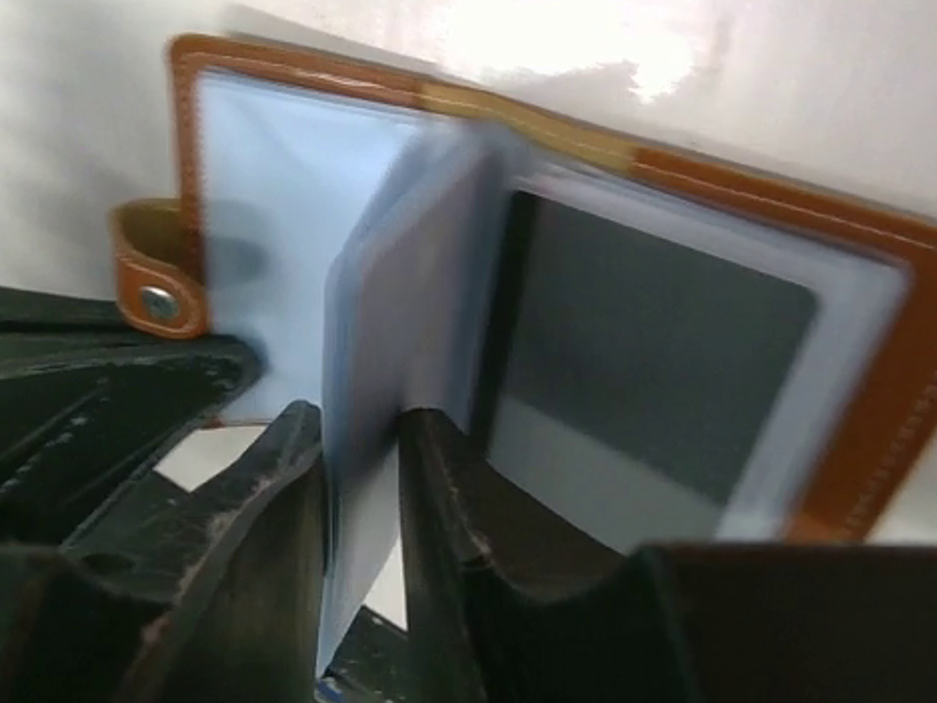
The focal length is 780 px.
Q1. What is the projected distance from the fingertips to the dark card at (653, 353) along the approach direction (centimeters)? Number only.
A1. 0.9

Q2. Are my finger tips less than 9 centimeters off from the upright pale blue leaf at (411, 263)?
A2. yes

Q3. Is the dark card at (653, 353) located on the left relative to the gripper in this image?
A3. no

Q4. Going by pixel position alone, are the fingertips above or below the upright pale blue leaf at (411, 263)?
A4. below

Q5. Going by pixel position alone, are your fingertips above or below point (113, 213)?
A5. below

